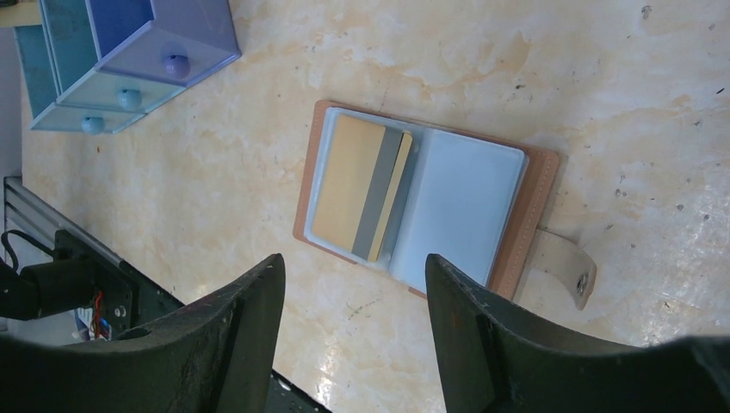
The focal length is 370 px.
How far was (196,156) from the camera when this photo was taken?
0.348m

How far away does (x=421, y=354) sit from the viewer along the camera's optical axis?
247 millimetres

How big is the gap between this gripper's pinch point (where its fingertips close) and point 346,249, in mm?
105

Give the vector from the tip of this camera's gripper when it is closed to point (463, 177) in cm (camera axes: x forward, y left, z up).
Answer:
(5.7, -5.8, 3.8)

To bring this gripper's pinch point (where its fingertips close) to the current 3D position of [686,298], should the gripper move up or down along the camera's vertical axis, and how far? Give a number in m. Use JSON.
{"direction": "down", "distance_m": 0.022}

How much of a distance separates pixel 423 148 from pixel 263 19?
0.173m

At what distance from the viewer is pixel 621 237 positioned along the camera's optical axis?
0.182 m

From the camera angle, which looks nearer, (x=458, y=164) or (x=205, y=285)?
(x=458, y=164)

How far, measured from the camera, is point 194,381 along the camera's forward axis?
0.067 meters

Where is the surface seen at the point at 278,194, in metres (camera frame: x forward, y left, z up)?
(0.299, 0.070, 0.011)

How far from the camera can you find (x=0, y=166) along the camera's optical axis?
0.596m

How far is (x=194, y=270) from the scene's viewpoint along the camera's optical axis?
0.368m

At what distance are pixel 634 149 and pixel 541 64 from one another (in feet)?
0.202

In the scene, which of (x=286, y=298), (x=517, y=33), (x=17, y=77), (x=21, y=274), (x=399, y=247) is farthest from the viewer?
(x=17, y=77)

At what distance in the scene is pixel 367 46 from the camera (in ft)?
0.799

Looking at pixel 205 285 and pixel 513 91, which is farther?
pixel 205 285

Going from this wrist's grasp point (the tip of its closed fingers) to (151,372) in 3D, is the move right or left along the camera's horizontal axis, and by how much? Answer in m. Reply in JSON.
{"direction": "left", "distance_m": 0.027}

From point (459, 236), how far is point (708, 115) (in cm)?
12.3

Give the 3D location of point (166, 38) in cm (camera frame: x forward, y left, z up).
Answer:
(25.6, 13.8, 11.9)

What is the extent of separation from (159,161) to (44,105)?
0.118 metres

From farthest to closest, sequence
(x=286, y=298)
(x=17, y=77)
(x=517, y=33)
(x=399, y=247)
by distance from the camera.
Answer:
(x=17, y=77) → (x=286, y=298) → (x=399, y=247) → (x=517, y=33)

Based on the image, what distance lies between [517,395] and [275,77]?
27.7 cm

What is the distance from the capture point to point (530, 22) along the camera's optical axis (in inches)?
7.61

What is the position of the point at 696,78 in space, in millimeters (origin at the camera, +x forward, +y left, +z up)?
(162, -146, 57)

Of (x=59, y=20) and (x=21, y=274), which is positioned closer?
(x=59, y=20)

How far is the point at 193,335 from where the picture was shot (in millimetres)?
70

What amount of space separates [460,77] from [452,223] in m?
0.084
